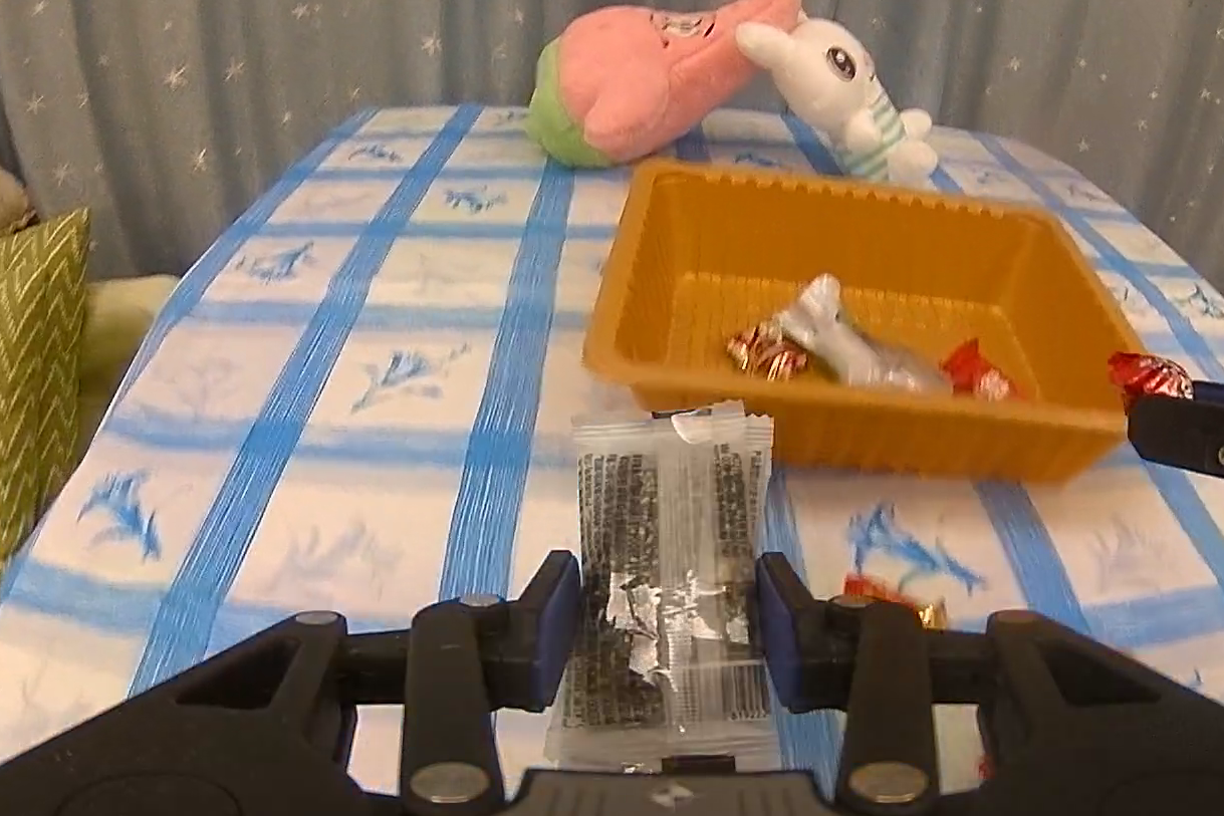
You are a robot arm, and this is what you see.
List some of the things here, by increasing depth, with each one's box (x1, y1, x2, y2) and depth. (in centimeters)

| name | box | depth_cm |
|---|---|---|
| orange plastic basket | [584, 161, 1142, 481] | 45.7 |
| white plush toy | [735, 15, 938, 185] | 53.3 |

